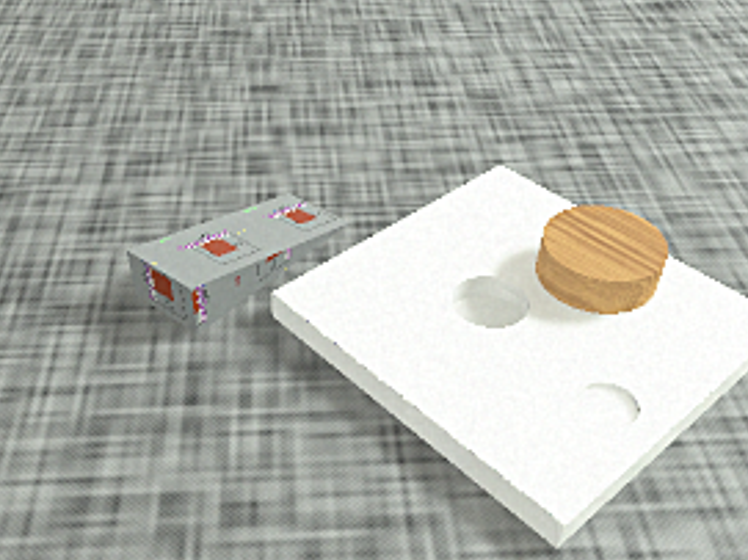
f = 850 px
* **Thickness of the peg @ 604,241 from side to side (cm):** 5.3
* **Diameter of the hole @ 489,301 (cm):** 3.4
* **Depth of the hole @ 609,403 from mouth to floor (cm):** 0.3
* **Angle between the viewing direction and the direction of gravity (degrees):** 50
